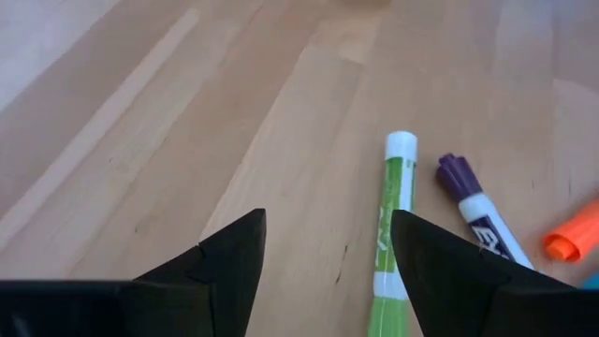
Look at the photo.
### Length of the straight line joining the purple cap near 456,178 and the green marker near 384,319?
89 millimetres

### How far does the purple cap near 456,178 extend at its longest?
27 millimetres

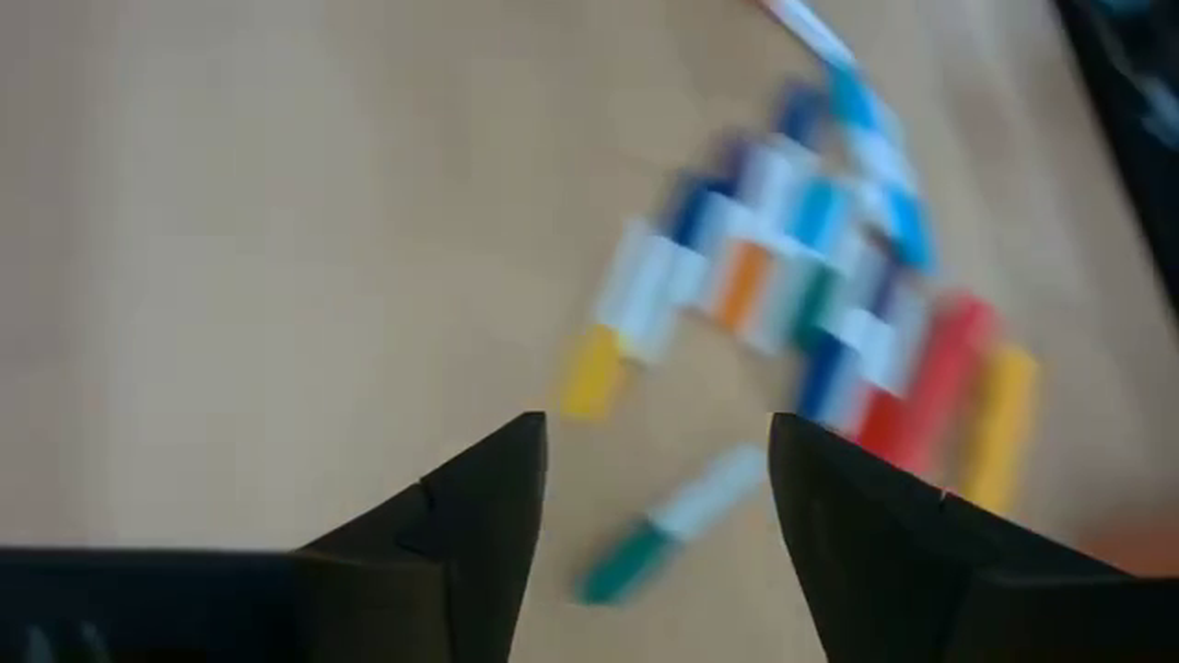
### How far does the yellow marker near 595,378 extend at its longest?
38 millimetres

